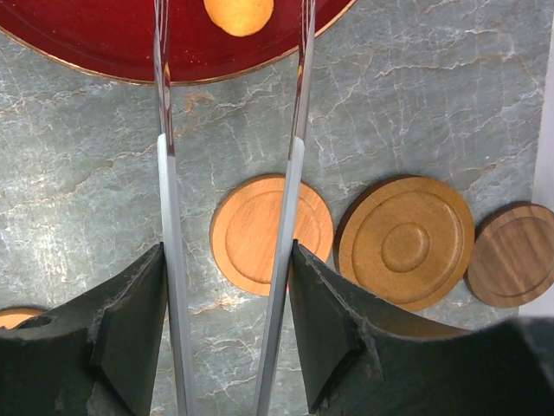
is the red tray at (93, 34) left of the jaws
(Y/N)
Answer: Y
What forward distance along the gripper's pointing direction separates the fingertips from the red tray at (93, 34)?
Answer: About 14.2 centimeters.
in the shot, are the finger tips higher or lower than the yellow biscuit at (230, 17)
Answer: Lower.
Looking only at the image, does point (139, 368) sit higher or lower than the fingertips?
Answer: Lower.
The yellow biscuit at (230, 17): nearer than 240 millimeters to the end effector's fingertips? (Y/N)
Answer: Y
